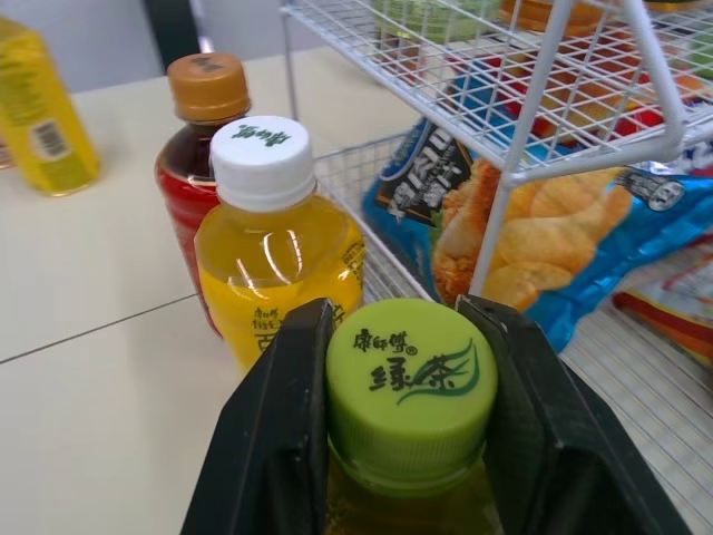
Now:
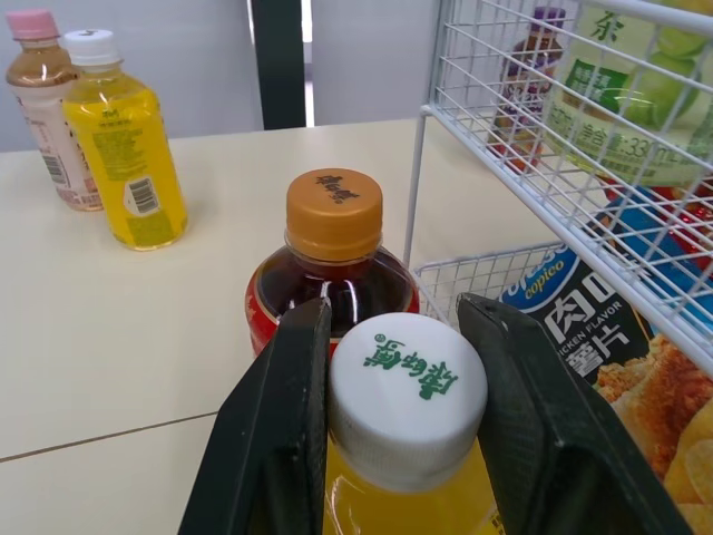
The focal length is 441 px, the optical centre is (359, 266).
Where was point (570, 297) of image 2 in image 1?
[423, 153]
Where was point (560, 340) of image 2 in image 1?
[418, 186]
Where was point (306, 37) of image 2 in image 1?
out of view
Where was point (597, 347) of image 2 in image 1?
[441, 182]
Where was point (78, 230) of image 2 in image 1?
out of view
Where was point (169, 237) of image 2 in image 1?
[85, 180]
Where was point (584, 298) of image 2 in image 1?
[431, 150]
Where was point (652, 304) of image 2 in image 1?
[429, 108]
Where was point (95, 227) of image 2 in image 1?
[7, 182]
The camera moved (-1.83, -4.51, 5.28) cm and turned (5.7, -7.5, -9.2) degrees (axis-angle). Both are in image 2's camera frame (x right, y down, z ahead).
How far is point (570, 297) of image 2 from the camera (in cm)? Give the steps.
In image 1: (423, 153)
Lens distortion: small
Without the rotation = (423, 153) rotated by (-5.7, 7.5, 9.2) degrees = (496, 212)
Disparity in y = 212 - 297 = -85 px
Pixels from centre = 212 - 266 = -54 px
Depth = (focal length * move down - pixels from centre * move ahead) / disparity = (441 * (-4.51) - (-54) * 5.28) / (-85) = (-1988.91 - (-285.12)) / (-85) = -1703.79 / (-85) = 20.0 cm
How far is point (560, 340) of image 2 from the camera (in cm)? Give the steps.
In image 1: (418, 186)
Lens distortion: small
Without the rotation = (418, 186) rotated by (-5.7, 7.5, 9.2) degrees = (486, 244)
Disparity in y = 244 - 340 = -96 px
Pixels from centre = 244 - 266 = -22 px
Depth = (focal length * move down - pixels from centre * move ahead) / disparity = (441 * (-4.51) - (-22) * 5.28) / (-96) = (-1988.91 - (-116.16)) / (-96) = -1872.75 / (-96) = 19.5 cm
